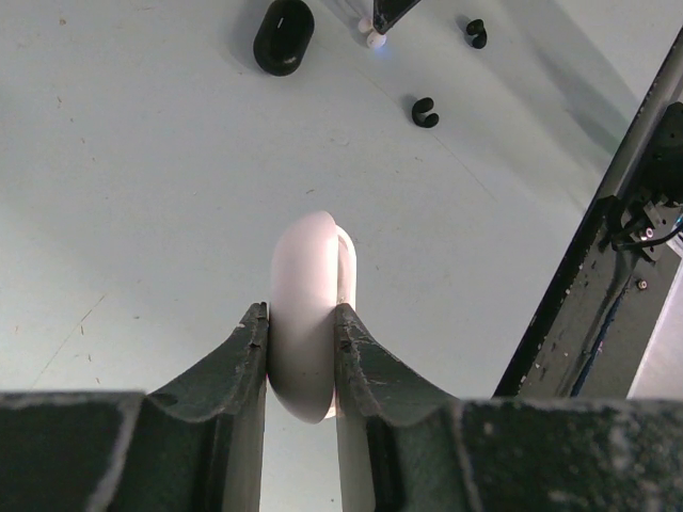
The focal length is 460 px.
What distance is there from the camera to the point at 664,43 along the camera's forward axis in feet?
1.932

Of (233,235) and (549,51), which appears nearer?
(233,235)

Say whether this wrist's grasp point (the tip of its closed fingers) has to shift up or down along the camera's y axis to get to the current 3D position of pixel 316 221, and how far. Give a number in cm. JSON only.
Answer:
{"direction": "up", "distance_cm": 3.0}

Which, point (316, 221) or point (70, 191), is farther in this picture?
point (70, 191)

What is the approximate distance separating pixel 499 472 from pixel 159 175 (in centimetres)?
32.9

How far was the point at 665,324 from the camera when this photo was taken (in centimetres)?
52.1

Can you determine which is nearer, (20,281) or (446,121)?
(20,281)

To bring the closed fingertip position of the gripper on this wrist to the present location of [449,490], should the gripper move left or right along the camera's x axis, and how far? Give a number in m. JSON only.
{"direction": "right", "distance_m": 0.022}

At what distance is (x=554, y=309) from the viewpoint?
46.3 cm

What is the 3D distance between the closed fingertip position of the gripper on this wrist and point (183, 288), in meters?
0.197

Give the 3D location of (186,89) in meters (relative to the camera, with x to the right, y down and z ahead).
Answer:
(-0.117, -0.125, 0.336)

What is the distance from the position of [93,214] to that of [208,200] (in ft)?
0.259

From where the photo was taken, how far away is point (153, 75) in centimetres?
32.7

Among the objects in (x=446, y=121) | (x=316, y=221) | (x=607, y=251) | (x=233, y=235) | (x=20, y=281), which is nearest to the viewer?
(x=316, y=221)

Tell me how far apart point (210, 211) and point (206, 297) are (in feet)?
0.206

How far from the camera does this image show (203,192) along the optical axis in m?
0.332

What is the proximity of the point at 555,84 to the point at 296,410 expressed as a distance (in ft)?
1.619

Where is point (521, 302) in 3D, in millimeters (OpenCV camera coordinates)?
(169, 44, 447)

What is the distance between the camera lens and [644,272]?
51.2 cm

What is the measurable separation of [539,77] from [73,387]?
20.13 inches

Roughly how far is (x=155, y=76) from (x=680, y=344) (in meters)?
0.593

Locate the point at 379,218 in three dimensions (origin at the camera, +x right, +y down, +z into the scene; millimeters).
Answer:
(31, -32, 392)

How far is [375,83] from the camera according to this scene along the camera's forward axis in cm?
40.6

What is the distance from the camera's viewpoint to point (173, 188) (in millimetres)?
323

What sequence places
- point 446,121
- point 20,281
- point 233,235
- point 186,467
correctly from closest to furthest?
1. point 186,467
2. point 20,281
3. point 233,235
4. point 446,121

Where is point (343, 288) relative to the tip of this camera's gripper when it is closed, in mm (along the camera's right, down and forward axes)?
(12, -9, 1)

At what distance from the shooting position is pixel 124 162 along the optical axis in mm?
311
